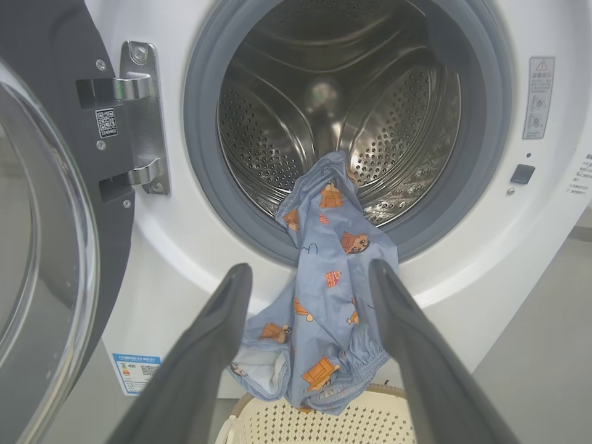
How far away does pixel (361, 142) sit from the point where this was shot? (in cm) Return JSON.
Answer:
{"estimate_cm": 66.6}
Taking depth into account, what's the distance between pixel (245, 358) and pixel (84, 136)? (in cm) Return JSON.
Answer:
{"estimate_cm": 30.8}
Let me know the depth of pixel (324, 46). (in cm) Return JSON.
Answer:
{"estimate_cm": 55.5}
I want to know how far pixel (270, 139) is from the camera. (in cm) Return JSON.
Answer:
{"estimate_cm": 67.2}
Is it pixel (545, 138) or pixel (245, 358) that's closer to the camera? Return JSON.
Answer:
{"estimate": "pixel (545, 138)"}
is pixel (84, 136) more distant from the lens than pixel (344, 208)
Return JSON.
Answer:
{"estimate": false}
